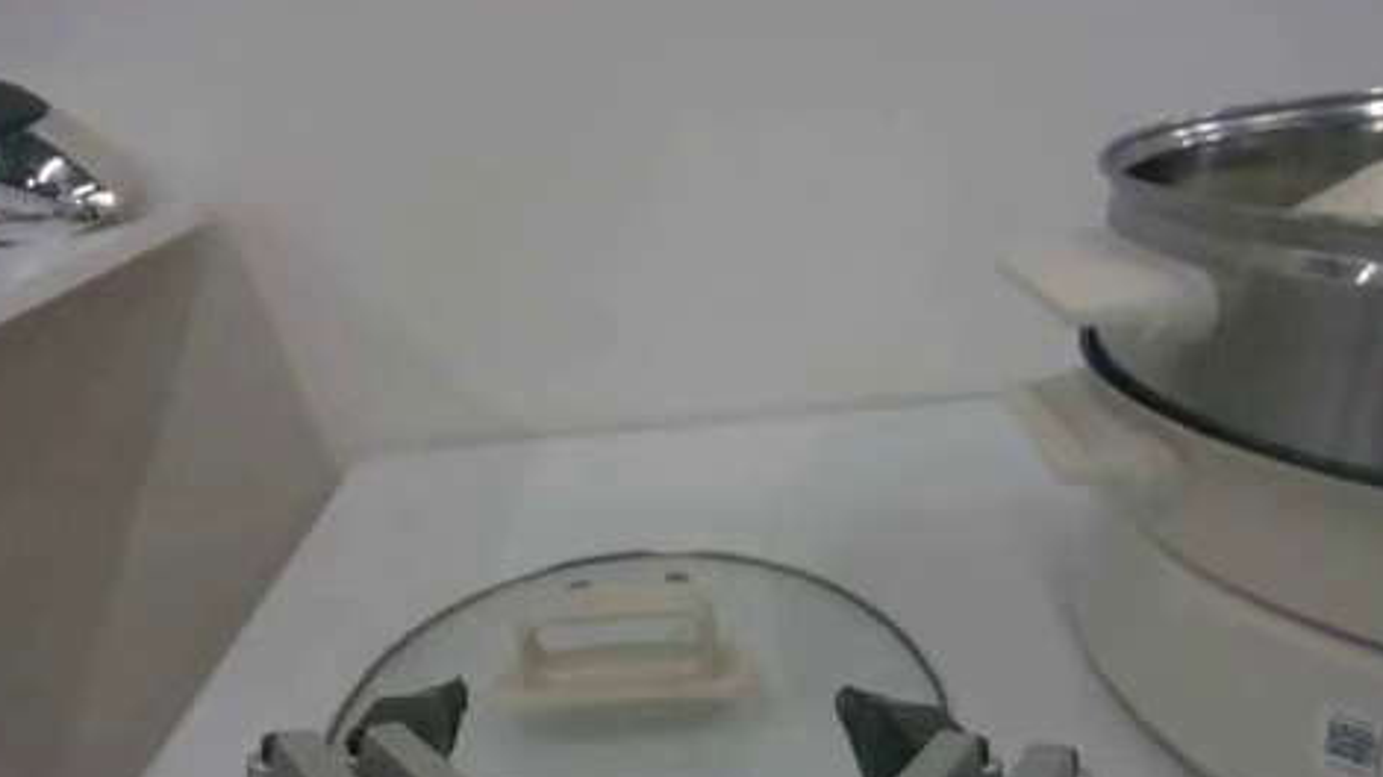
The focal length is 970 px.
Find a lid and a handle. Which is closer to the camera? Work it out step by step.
Lid: pixel (654, 666), depth: about 41.8 cm
Handle: pixel (1104, 284), depth: about 32.1 cm
Depths: 32.1 < 41.8
Answer: handle
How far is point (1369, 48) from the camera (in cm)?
58.8
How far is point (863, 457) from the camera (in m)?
0.64
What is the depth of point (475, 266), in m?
0.69
